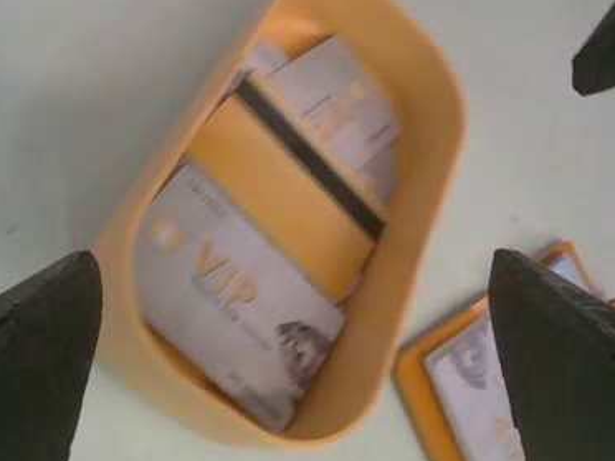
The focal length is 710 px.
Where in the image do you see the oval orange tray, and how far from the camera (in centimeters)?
(437, 114), 31.6 centimeters

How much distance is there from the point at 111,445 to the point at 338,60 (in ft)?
0.605

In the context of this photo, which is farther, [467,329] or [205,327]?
[467,329]

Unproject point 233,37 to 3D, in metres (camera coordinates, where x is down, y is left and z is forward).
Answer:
(-0.083, 0.032, 0.298)

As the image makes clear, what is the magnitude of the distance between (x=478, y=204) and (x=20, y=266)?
230 millimetres

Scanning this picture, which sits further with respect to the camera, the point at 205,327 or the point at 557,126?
the point at 557,126

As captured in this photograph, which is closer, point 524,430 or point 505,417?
point 524,430

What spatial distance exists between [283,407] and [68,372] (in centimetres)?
13.1

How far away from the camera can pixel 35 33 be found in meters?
0.245

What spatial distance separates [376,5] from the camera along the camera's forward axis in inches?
11.92

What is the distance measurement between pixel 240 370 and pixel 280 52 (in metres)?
0.135

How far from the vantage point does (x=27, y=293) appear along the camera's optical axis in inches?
4.56

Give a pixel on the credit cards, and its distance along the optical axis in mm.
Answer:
(235, 285), 251 mm

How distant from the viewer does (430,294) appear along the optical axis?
0.327 meters

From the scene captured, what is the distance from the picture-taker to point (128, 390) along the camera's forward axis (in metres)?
0.233

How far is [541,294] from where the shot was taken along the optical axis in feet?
0.389

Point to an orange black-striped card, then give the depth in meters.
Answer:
(291, 179), 0.279 meters

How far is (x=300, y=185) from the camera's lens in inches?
11.05

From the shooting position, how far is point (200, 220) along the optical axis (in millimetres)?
249

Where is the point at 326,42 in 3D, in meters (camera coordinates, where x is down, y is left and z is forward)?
(-0.085, -0.008, 0.315)
